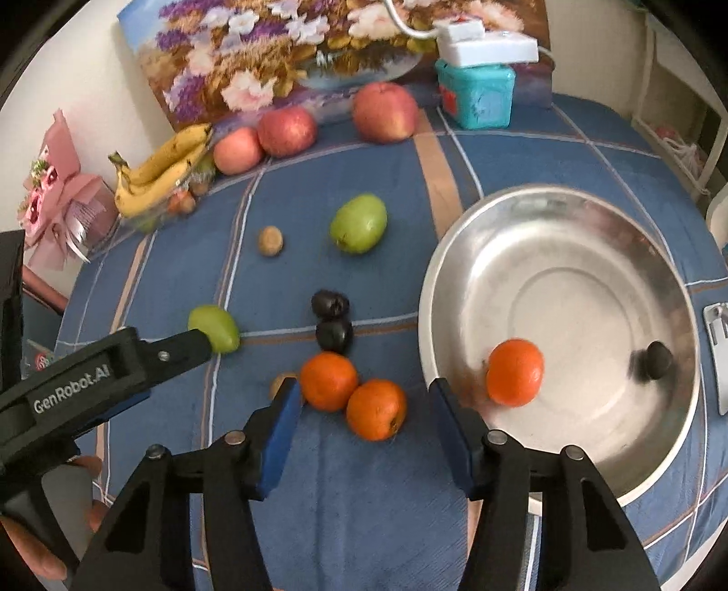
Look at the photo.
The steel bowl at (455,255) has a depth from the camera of 169 millimetres.
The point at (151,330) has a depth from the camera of 246 millimetres.
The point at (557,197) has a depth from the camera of 164 millimetres.
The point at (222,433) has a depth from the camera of 182 millimetres.
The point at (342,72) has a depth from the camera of 260 millimetres.
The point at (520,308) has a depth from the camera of 168 millimetres.
